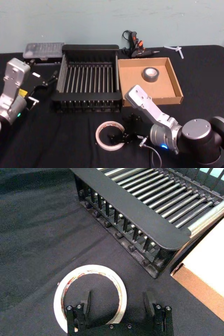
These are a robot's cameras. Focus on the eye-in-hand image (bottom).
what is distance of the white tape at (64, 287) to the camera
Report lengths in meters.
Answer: 0.184 m
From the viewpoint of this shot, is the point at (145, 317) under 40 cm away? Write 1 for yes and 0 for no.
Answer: 1
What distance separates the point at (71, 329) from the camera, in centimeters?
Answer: 13.7 cm
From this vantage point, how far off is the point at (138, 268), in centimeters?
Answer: 20.9 cm
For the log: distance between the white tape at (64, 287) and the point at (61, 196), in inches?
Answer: 8.5 in
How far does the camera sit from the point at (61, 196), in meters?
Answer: 0.304 m
